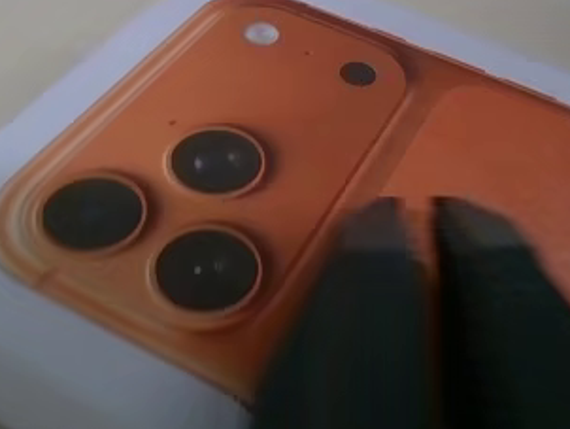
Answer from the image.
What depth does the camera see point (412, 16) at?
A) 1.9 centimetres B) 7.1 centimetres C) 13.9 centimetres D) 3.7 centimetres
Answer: C
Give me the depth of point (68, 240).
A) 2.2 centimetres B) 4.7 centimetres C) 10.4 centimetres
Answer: C
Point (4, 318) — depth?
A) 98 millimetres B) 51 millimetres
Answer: A
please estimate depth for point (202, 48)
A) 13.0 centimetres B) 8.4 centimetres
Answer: A
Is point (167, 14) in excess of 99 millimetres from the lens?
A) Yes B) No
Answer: A
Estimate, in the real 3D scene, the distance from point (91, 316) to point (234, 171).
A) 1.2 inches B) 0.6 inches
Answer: A
